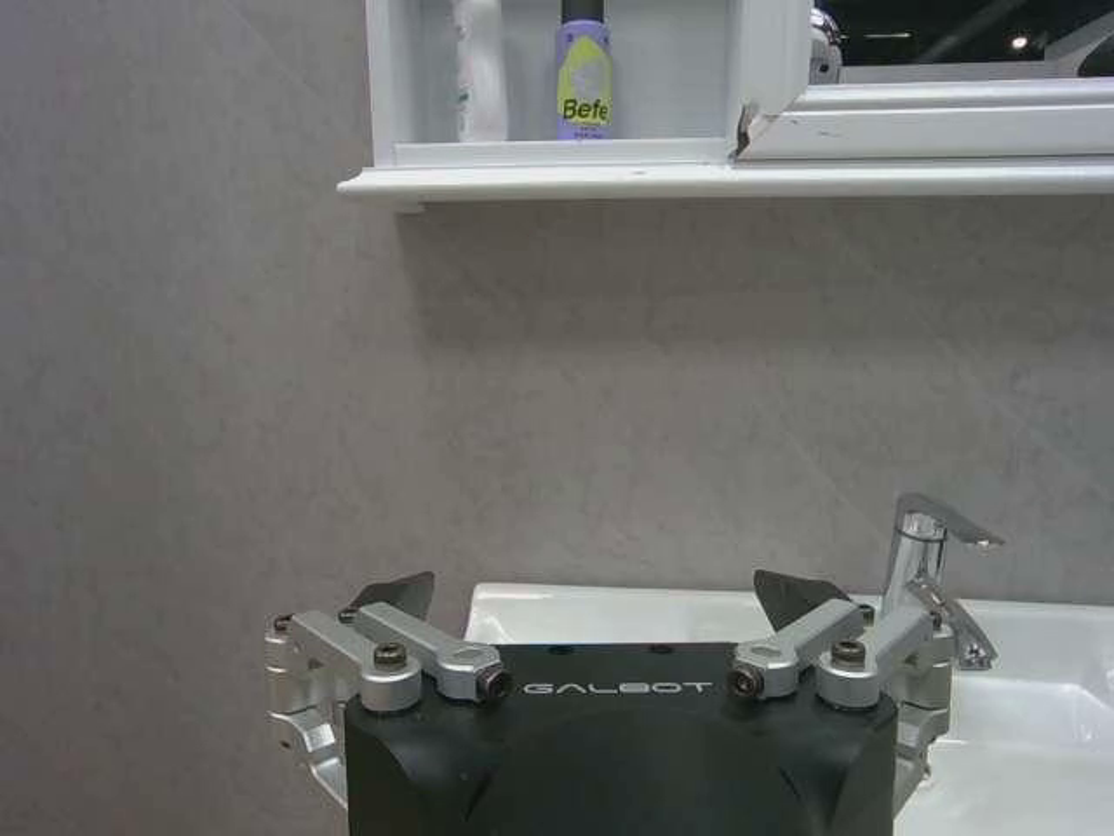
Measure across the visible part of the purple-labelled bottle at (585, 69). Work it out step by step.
Actual size ~ 4.2 cm
Edge pixels: (557, 69), (611, 69)
Size in the image = 611 - 557 = 54 px
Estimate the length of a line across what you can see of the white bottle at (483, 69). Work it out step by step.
Actual size ~ 3.5 cm
Edge pixels: (459, 71), (504, 69)
Size in the image = sqrt((504 - 459)**2 + (71 - 69)**2) = 45 px
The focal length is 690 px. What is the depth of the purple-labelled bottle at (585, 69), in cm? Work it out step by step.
Distance from the camera = focal length * actual size / size in the image = 690 * 4.2 / 54 = 53.7 cm
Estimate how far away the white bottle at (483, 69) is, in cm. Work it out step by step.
Distance from the camera = focal length * actual size / size in the image = 690 * 3.5 / 45 = 53.7 cm
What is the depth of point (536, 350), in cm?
64.7
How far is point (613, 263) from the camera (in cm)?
62.3
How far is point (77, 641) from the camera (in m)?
0.774
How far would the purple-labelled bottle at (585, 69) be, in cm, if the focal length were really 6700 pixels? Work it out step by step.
Distance from the camera = focal length * actual size / size in the image = 6700 * 4.2 / 54 = 521.1 cm
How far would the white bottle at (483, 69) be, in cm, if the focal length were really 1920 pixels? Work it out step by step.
Distance from the camera = focal length * actual size / size in the image = 1920 * 3.5 / 45 = 149.3 cm
